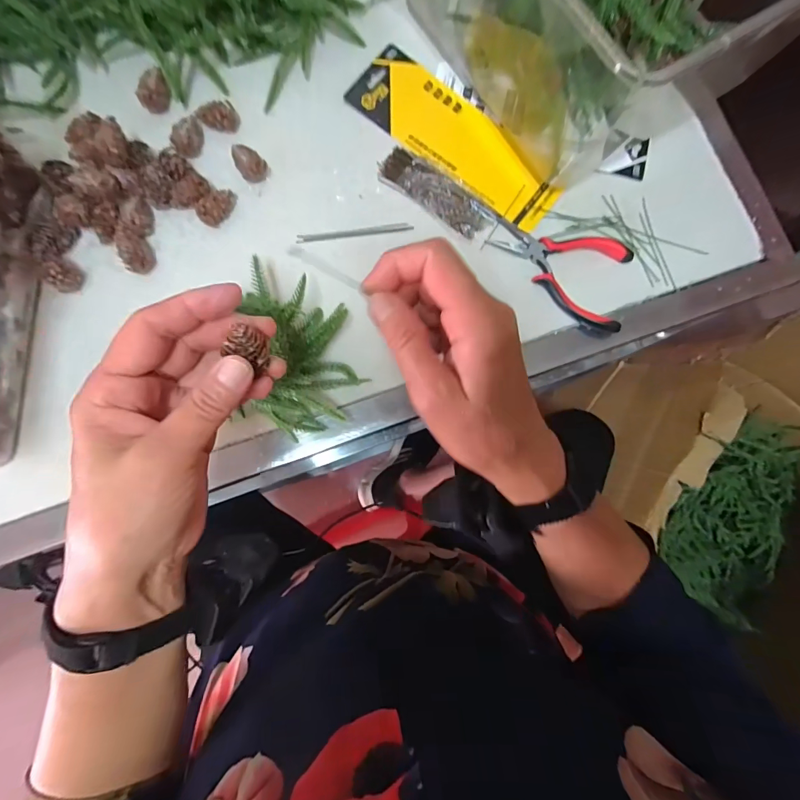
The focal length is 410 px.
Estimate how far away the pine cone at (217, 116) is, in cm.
37.1
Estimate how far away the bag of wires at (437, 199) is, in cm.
37.8
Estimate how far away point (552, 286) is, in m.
0.366
